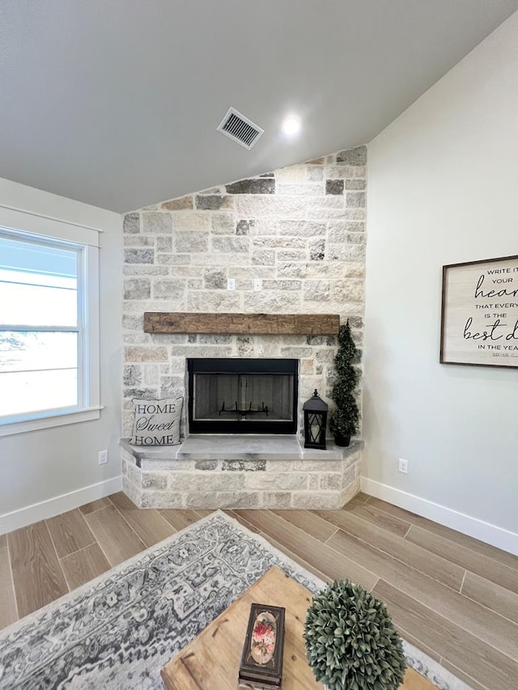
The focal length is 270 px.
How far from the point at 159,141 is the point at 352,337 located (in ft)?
6.65

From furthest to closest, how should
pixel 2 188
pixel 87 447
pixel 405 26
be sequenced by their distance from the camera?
pixel 87 447 > pixel 2 188 > pixel 405 26

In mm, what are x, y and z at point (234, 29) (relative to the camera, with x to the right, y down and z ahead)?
(-118, -1507, 1301)

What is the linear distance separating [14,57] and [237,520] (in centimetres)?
282

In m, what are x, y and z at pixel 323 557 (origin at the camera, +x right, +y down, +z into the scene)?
(0.39, 1.29, 1.64)

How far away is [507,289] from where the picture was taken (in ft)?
5.54

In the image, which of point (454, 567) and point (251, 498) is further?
point (251, 498)

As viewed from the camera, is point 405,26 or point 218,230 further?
point 218,230

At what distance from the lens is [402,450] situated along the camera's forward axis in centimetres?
216

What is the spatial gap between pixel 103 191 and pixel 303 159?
64.0 inches

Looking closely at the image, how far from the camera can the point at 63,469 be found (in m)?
2.09

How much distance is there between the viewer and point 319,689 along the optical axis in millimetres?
743

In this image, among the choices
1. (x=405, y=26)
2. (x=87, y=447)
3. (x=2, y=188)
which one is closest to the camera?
(x=405, y=26)

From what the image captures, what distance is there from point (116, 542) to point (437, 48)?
3696 mm

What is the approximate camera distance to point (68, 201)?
206cm

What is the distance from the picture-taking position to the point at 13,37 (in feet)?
3.78

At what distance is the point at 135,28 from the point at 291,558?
281cm

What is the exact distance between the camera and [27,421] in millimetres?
1918

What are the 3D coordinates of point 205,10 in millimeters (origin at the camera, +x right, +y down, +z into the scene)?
(-236, -1488, 1213)

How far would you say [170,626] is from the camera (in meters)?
1.25

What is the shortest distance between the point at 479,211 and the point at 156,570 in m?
2.96

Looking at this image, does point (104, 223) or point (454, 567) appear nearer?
point (454, 567)

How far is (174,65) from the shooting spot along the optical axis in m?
1.38
